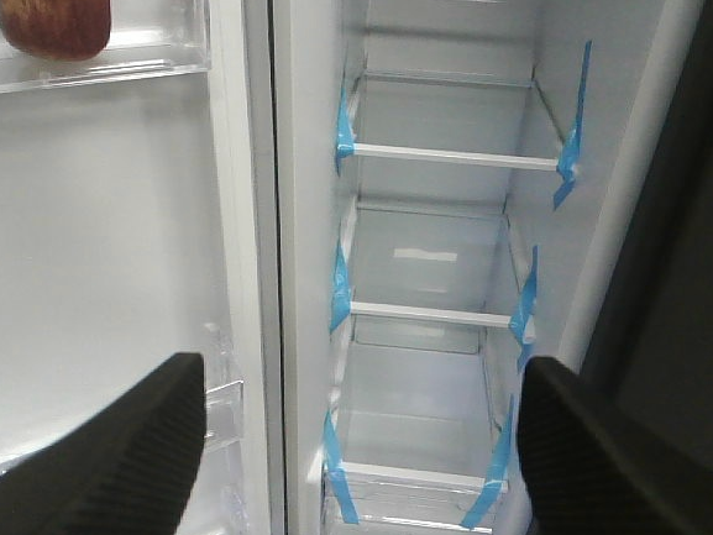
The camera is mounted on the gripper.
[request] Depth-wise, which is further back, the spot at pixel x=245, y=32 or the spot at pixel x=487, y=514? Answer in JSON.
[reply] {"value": "spot at pixel x=487, y=514"}
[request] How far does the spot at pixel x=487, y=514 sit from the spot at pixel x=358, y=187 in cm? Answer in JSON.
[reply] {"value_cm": 57.2}
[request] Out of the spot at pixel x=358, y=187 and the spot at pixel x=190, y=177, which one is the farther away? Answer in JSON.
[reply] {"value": "spot at pixel x=358, y=187"}
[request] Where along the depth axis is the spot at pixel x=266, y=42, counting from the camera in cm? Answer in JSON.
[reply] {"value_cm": 49.2}
